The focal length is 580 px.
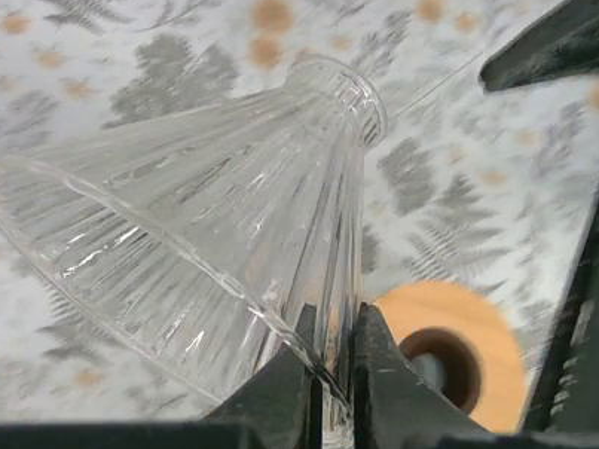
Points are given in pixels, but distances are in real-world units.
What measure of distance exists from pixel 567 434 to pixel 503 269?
52.6cm

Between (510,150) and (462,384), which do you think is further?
(510,150)

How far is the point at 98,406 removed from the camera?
1.481 ft

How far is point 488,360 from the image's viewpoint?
0.354 m

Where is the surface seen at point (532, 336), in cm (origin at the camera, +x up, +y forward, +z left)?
(-10.3, 51.4, -21.4)

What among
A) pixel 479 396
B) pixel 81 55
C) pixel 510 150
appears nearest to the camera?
pixel 479 396

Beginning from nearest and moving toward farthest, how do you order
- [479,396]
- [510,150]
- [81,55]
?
[479,396], [81,55], [510,150]

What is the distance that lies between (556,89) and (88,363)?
0.511 m

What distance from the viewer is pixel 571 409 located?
498 mm

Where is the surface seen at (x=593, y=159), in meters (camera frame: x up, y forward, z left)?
(0.066, 0.572, -0.300)

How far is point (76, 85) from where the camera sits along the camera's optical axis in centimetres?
51.4

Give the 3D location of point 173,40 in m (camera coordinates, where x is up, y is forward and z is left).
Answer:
(0.164, 0.538, 0.112)

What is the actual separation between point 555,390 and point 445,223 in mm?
181

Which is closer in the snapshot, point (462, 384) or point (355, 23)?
point (462, 384)

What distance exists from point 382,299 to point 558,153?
31.9 cm

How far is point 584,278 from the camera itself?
1.764ft

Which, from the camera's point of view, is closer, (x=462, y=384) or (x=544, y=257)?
(x=462, y=384)

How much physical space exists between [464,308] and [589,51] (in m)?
0.229

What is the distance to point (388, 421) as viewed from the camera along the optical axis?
75 mm

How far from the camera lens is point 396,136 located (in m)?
0.546

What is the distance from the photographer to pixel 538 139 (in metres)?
0.568

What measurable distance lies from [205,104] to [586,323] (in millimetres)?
403

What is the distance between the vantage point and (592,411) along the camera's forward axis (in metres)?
0.499
